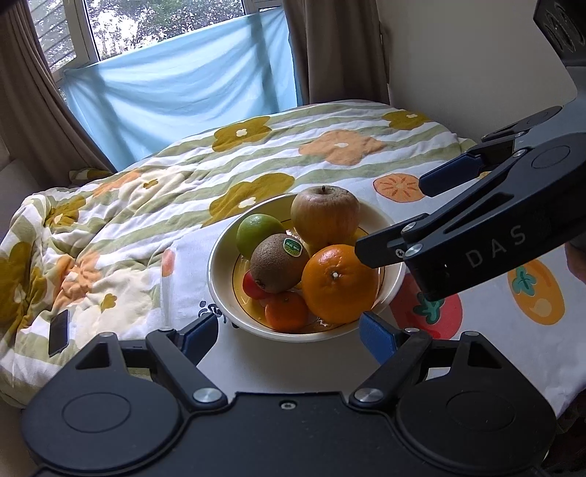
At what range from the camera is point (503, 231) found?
0.07 metres

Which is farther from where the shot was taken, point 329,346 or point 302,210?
point 302,210

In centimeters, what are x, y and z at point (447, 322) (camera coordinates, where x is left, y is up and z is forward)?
(-14.9, -6.3, 21.9)

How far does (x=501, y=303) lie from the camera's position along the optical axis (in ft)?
0.71

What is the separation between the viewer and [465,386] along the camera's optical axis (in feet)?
0.19

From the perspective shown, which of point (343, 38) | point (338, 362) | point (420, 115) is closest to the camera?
point (338, 362)

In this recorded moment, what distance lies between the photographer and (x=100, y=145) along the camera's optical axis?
48.09 inches

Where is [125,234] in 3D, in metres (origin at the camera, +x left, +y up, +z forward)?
(0.517, 0.065, 0.755)

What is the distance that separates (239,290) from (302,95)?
1.47 metres

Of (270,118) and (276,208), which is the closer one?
(276,208)

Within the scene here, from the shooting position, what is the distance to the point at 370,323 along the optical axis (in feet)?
0.41

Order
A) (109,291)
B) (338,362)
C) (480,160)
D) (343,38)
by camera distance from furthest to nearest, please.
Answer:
1. (343,38)
2. (109,291)
3. (338,362)
4. (480,160)

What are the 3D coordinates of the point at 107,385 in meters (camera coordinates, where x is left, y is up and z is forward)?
(0.049, -0.036, 0.056)

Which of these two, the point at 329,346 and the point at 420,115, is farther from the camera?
the point at 420,115

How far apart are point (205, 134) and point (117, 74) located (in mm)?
691

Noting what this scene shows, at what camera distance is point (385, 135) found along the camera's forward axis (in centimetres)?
90.8

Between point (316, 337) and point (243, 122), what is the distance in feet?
3.88

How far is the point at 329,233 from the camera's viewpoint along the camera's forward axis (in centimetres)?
26.4

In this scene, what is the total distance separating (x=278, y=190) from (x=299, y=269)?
540 millimetres

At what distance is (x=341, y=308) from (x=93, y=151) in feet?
5.39

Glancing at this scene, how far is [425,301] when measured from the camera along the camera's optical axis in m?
0.24

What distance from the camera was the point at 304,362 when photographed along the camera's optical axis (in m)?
0.22

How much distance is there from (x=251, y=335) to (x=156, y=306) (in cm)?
36.8
